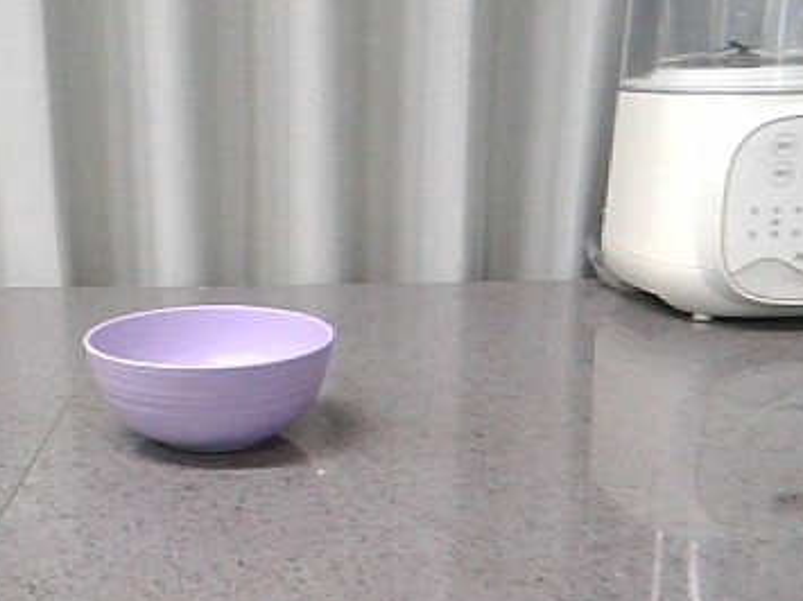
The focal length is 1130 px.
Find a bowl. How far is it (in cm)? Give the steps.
Location: (209, 380)
Opposite edges: (96, 378), (322, 378)
Span in the image = 322 - 96 = 226 px
Actual span ≈ 11.5 cm
Distance = focal length · actual span / span in the image = 1130 · 11.5 / 226 = 57.5 cm
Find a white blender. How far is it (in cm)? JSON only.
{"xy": [772, 143], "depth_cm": 76.8}
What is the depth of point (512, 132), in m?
1.022
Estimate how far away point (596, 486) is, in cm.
54.1
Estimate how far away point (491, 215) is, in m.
1.040
